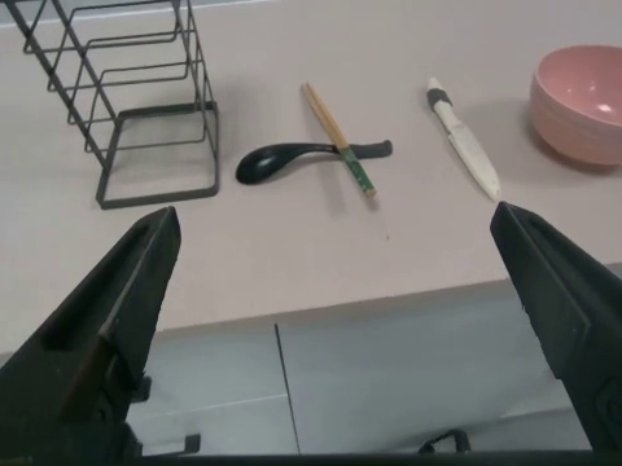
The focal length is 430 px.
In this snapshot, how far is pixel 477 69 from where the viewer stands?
1.863 feet

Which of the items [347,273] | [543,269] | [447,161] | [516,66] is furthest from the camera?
[516,66]

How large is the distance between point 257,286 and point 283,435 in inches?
17.13

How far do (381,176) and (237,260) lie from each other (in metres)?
0.167

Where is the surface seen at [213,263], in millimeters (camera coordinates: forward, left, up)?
(349, 81, -25)

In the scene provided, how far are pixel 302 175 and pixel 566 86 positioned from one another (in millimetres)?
306

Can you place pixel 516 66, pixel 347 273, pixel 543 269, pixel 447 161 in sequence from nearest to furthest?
pixel 543 269, pixel 347 273, pixel 447 161, pixel 516 66

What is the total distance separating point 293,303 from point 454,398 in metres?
0.476

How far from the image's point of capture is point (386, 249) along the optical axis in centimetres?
36.0

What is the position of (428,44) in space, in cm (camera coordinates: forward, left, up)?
(61.1, -16.8, 27.1)

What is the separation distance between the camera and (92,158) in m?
0.434

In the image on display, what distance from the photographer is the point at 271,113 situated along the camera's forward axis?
1.601ft

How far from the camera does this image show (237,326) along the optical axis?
317 millimetres

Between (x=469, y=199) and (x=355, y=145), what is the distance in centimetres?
12.4

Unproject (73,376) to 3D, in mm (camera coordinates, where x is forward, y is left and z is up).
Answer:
(70, 40, -24)

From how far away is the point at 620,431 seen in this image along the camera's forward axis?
0.075 m

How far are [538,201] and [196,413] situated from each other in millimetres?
442

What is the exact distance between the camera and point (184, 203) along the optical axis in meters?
0.392

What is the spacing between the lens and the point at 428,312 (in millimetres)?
383

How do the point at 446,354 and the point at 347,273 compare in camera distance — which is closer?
the point at 347,273

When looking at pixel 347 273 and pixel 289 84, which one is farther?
pixel 289 84

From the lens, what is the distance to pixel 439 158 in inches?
17.31

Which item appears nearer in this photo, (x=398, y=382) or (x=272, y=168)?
(x=272, y=168)
